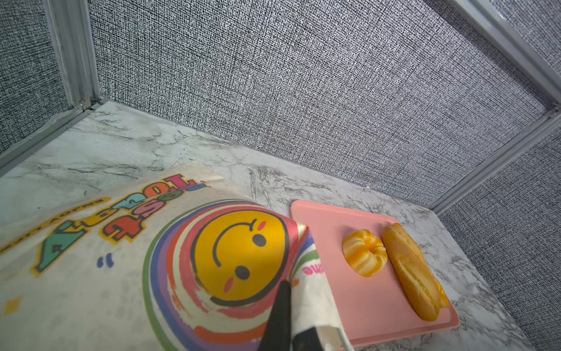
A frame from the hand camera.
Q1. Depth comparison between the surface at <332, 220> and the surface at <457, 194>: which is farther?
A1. the surface at <457, 194>

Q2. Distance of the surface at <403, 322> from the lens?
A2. 379 millimeters

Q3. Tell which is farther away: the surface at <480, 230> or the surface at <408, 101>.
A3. the surface at <480, 230>

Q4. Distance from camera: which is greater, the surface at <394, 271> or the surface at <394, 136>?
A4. the surface at <394, 136>

